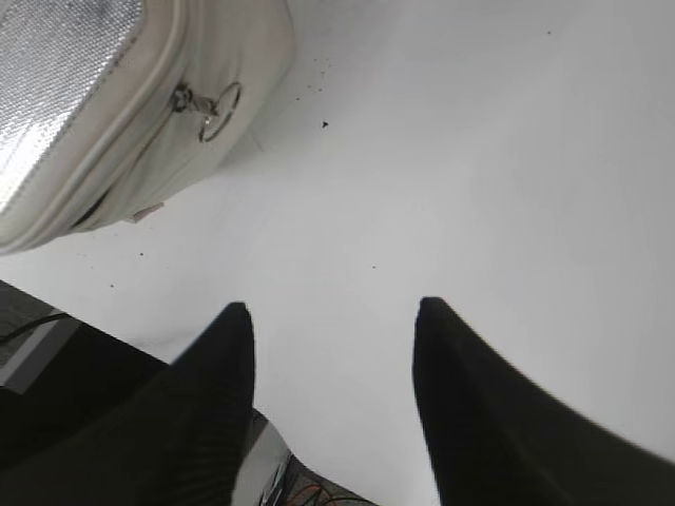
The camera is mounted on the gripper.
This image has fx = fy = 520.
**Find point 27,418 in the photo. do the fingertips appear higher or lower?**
higher

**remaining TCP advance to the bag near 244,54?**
around 15.7 centimetres

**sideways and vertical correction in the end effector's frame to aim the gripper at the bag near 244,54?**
3.9 centimetres left and 4.9 centimetres up

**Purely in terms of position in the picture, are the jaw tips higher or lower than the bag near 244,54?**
lower

